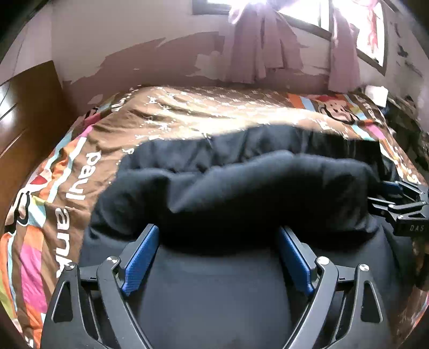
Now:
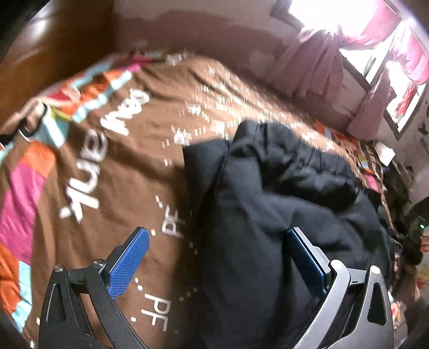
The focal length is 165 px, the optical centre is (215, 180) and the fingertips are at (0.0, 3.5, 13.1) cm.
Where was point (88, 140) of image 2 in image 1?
[58, 216]
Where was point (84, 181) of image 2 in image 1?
[63, 247]
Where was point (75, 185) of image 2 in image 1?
[59, 252]
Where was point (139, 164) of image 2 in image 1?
[86, 225]
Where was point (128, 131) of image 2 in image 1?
[84, 195]
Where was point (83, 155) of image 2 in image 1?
[58, 228]
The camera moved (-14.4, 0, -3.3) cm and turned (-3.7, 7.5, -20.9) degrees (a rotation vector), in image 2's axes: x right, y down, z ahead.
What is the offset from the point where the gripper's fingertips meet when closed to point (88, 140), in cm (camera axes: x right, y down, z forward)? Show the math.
Match in image 1: (58, 216)
Lens distortion: too large to triangulate
Depth ≈ 20.2 cm
Right of the camera ≈ -20.7 cm
Down from the camera ≈ -6.6 cm
Offset = (right, down, depth) - fingertips = (-20.7, -6.6, 20.2) - (0.0, 3.5, 13.1) = (-20.7, -10.1, 7.1) cm
Would closing now pinch that exact spot? no
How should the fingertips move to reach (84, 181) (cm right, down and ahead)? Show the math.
Match in image 1: (63, 247)
Lens distortion: too large to triangulate
Depth ≈ 18.5 cm
Right of the camera ≈ -19.3 cm
Down from the camera ≈ 0.1 cm
Offset = (right, down, depth) - fingertips = (-19.3, 0.1, 18.5) - (0.0, 3.5, 13.1) = (-19.3, -3.4, 5.4) cm
Would closing now pinch that exact spot? no
